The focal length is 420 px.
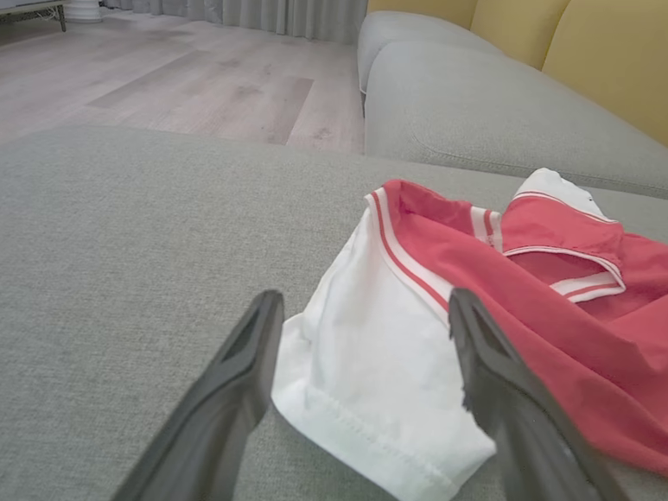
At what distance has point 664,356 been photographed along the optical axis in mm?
182

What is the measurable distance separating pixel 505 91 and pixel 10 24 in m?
2.915

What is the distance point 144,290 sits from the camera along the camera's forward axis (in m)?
0.235

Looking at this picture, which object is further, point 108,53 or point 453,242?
point 108,53

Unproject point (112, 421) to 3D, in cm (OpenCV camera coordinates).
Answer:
(-9.1, 7.1, 17.5)

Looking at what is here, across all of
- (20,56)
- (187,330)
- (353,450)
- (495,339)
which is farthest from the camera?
(20,56)

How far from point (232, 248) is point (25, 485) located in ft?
0.507

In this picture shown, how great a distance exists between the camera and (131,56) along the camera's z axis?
221.4 cm

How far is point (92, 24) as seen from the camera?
274.7 cm

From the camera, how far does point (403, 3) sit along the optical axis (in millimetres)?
2503

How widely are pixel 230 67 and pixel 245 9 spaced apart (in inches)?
57.59

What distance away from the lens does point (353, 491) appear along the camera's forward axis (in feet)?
0.527

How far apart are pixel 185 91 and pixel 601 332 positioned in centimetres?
194.5

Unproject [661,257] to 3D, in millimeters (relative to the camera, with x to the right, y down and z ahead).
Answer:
(217, 5, 260)

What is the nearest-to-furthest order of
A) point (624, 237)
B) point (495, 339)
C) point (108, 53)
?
point (495, 339) < point (624, 237) < point (108, 53)

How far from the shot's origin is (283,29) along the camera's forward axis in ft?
11.331

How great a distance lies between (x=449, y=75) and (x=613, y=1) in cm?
63.5

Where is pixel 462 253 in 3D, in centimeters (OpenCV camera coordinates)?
(6.5, 0.2, 20.9)

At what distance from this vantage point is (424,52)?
122.7cm

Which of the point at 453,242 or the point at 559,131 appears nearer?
the point at 453,242

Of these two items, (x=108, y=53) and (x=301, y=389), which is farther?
(x=108, y=53)

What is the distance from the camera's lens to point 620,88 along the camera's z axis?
102.8 centimetres

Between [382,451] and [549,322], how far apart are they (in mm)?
93
